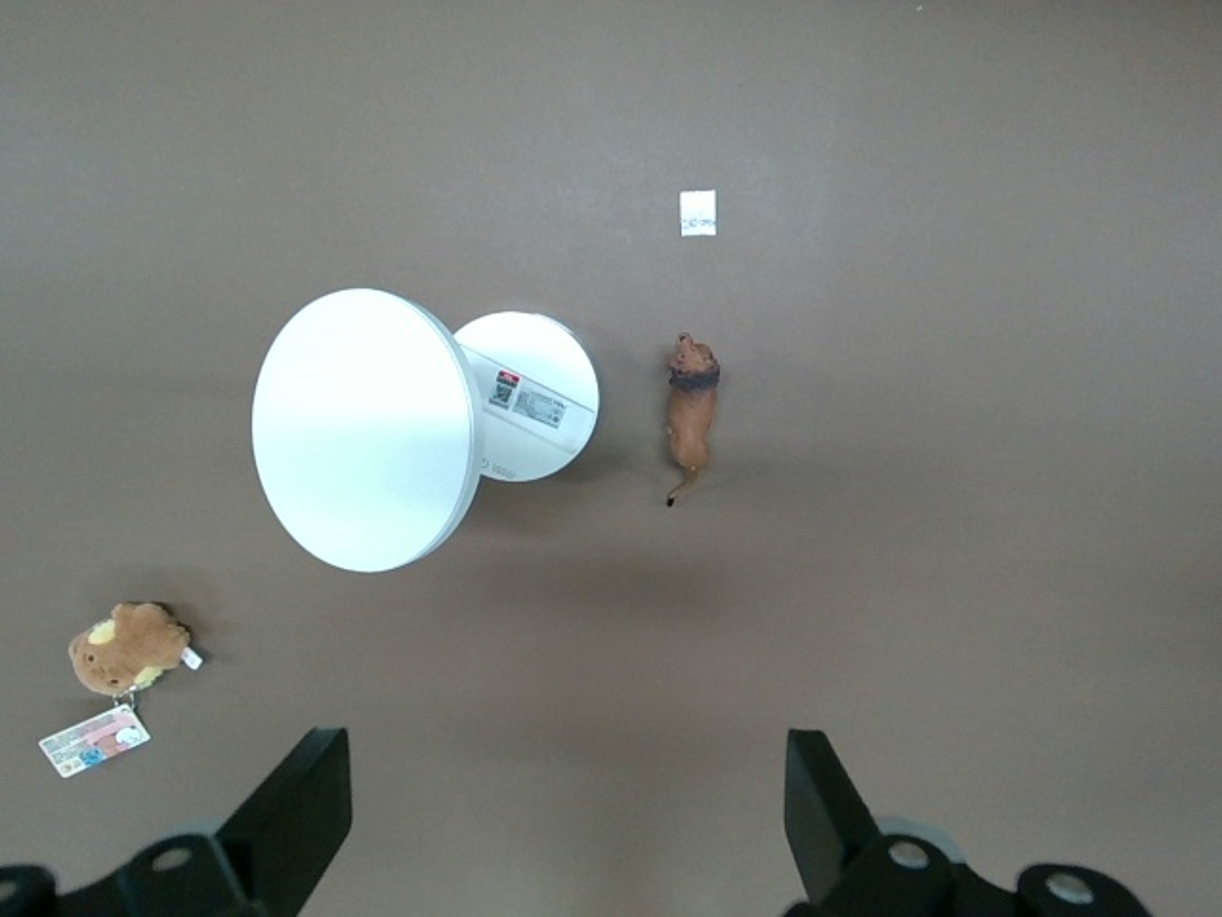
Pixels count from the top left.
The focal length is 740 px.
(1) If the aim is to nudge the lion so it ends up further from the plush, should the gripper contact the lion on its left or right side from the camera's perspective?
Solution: Left.
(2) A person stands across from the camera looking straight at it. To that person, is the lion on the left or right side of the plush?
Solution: Left.
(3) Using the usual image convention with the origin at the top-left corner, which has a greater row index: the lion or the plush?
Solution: The plush.
